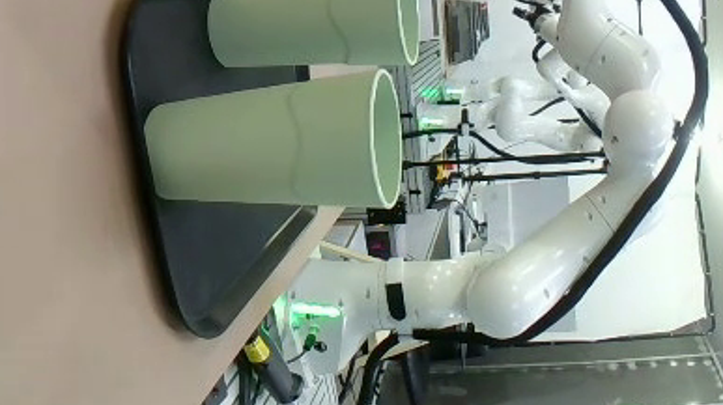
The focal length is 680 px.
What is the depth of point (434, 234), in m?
2.987
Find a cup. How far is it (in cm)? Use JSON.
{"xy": [318, 140], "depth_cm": 37.8}
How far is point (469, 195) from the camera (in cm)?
304.9
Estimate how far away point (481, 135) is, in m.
2.946
